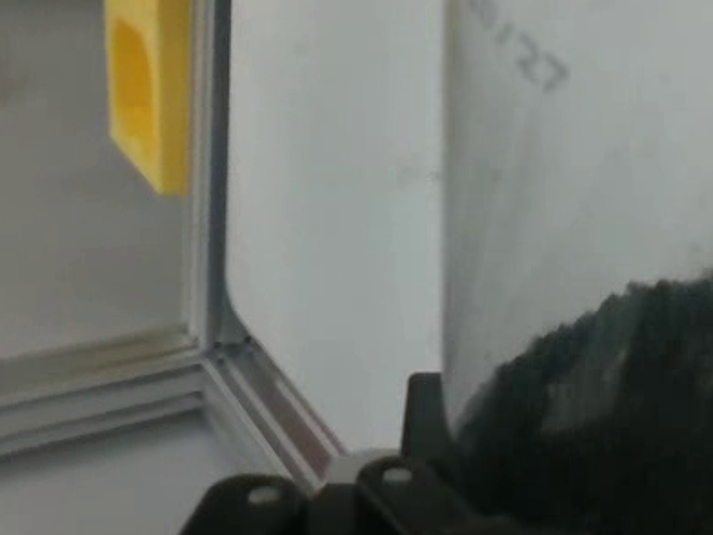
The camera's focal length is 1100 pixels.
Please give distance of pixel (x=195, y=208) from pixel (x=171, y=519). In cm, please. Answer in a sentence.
Pixel (x=195, y=208) and pixel (x=171, y=519) sit about 25.3 cm from each other.
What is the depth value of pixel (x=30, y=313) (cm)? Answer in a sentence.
Relative to the camera, pixel (x=30, y=313) sits at a depth of 112.0 cm.
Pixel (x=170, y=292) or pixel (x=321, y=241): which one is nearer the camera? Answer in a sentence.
In this photo, of pixel (x=170, y=292) and pixel (x=321, y=241), the one closer to the camera is pixel (x=321, y=241).
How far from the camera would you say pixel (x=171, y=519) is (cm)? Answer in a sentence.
Pixel (x=171, y=519) lies at roughly 86.2 cm from the camera.
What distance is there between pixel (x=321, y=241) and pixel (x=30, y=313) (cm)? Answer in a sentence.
Pixel (x=321, y=241) and pixel (x=30, y=313) sit about 55.7 cm from each other.
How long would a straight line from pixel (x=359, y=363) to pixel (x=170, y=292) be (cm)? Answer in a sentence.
A string stretched from pixel (x=359, y=363) to pixel (x=170, y=292) would measure 57.2 cm.
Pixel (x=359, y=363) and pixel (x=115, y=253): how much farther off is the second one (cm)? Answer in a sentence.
Along the optical axis, pixel (x=115, y=253) lies beyond pixel (x=359, y=363) by 58.7 cm.
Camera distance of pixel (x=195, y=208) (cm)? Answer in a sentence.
The depth of pixel (x=195, y=208) is 93.5 cm.
